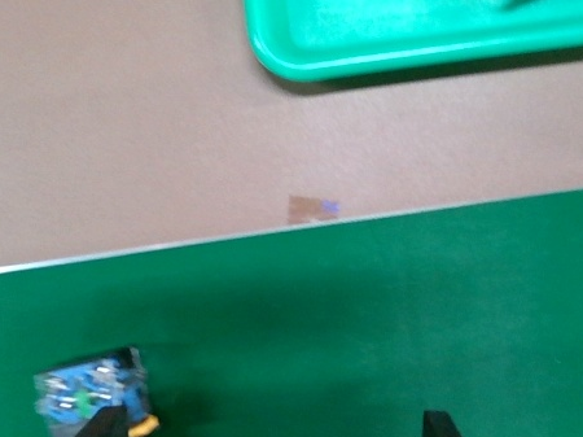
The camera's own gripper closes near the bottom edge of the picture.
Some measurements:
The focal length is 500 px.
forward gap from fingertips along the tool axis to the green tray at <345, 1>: 0.142 metres
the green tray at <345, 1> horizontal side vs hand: right
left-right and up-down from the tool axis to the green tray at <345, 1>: right: 0.031 metres, up: 0.180 metres
